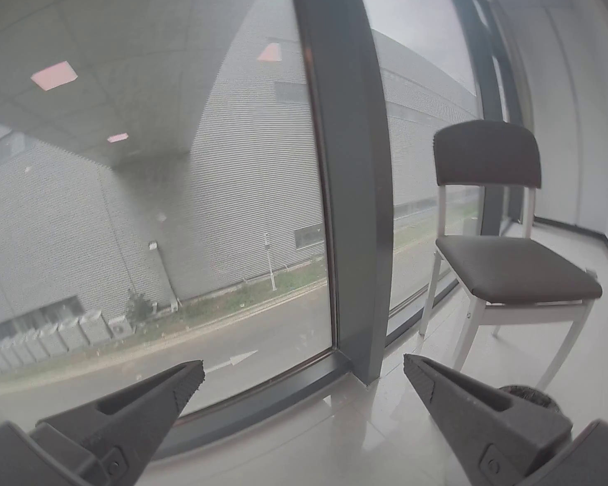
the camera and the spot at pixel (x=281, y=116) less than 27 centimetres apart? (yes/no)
no

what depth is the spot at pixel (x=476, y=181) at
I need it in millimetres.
545 millimetres

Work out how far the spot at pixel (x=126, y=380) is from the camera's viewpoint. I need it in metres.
0.363 metres

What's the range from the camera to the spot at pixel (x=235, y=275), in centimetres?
48.7 centimetres

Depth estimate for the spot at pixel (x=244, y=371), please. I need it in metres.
0.548 metres

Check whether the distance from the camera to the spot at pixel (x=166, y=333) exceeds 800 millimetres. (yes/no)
no

